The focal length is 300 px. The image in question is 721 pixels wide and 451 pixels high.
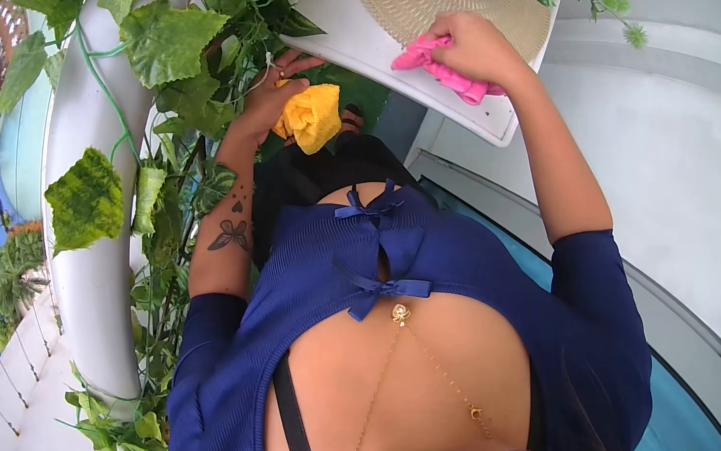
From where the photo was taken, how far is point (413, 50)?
11.58 inches

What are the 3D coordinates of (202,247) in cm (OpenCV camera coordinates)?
(-18.6, 2.5, 31.5)

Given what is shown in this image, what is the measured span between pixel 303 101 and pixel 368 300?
0.848 feet

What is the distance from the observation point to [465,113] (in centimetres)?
40.4

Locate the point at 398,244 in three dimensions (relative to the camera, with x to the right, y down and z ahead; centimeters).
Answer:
(2.8, 1.3, 21.6)

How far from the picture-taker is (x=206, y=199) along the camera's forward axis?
0.992ft

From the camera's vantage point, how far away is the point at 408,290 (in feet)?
0.626

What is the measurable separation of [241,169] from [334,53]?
0.185 meters

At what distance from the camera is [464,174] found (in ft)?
3.378

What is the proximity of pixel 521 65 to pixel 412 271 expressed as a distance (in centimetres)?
22.3

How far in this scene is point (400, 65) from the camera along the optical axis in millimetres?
312

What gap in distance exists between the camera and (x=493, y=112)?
1.354 feet

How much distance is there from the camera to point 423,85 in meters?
0.377

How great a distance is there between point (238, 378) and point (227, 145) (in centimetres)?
25.1

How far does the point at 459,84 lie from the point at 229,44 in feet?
0.767

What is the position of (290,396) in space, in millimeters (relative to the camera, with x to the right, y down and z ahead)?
(-43, 105, 158)

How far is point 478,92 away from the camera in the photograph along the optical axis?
0.925 ft

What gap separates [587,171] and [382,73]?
27.9 cm
